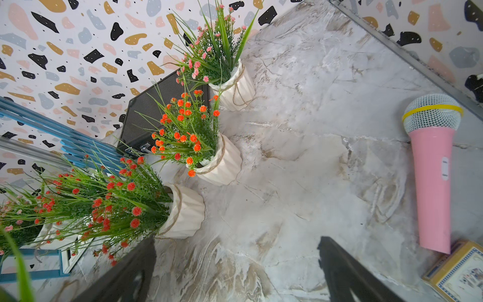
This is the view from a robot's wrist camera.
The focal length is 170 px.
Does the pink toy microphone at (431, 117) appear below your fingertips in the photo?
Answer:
No.
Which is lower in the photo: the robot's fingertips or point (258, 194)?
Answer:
The robot's fingertips.
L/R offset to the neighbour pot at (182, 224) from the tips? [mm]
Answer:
Left: 100mm.
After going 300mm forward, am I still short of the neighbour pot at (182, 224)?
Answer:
No.
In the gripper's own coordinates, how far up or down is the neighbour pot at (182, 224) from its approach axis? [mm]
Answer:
Down: 155mm.
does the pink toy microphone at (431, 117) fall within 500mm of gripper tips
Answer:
Yes.
